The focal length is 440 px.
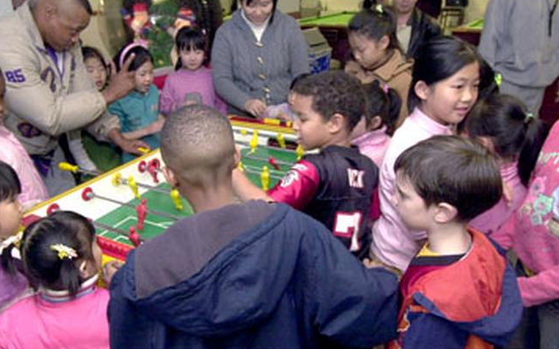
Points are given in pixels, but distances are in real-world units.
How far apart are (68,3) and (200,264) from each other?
1706 mm

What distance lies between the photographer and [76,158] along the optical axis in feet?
8.01

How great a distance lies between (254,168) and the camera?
2.03 m

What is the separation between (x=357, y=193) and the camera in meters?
1.46

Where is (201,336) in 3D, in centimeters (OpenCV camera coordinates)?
(-14, 29, 80)

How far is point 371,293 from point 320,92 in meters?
0.81

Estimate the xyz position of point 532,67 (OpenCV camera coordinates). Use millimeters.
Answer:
(1786, -754, 3132)

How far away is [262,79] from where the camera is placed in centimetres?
272

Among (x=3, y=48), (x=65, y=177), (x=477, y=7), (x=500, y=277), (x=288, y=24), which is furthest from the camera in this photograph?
(x=477, y=7)

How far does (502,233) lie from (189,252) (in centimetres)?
122

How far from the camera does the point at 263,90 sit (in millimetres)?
2726

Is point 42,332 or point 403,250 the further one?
point 403,250

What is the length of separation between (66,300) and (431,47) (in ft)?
4.45

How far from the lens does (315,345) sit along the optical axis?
3.16ft

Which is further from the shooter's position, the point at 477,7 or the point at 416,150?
the point at 477,7

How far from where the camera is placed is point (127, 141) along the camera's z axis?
2433mm

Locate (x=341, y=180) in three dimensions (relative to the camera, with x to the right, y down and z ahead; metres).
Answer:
(0.20, 0.02, 1.43)

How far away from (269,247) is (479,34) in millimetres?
5634

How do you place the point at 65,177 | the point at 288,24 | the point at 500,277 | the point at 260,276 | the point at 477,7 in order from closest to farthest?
the point at 260,276
the point at 500,277
the point at 65,177
the point at 288,24
the point at 477,7

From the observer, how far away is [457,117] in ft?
4.97

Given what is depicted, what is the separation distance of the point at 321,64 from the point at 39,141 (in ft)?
12.6

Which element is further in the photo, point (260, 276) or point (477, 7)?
point (477, 7)

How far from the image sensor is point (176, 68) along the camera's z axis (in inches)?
119
